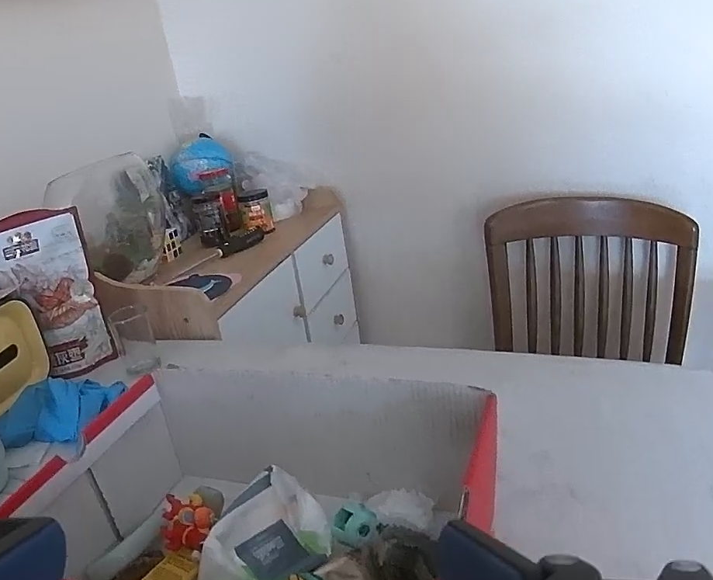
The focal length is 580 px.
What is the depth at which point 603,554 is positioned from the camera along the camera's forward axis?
1.145ft

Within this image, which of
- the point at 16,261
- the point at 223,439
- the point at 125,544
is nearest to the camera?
the point at 125,544

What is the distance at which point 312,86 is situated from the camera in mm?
1233

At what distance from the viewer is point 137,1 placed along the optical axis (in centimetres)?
116.0

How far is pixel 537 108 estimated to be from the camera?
3.683ft

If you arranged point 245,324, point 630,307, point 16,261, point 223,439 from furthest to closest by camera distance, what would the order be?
point 630,307 > point 245,324 > point 16,261 > point 223,439

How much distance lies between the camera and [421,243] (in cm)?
130.6

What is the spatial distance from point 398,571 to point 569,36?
1.08 m

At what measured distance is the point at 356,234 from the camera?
1.34 m

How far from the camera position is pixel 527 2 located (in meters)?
1.04

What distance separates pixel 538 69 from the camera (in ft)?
3.57

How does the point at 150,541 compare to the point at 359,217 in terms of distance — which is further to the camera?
the point at 359,217

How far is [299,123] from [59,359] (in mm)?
791

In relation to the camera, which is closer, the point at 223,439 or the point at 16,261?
the point at 223,439

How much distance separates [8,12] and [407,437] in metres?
0.98

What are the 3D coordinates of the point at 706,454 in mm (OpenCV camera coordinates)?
(313, 125, 425)

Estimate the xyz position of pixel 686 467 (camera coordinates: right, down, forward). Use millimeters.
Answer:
(286, 133, 416)

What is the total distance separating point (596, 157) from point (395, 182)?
44.6 centimetres

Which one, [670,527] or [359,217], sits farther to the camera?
[359,217]

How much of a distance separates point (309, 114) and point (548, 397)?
92.1 centimetres

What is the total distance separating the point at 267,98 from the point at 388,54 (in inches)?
11.73

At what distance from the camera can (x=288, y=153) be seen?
1312 mm

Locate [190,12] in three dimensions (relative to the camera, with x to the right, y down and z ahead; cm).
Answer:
(-35.8, -67.3, 122.5)
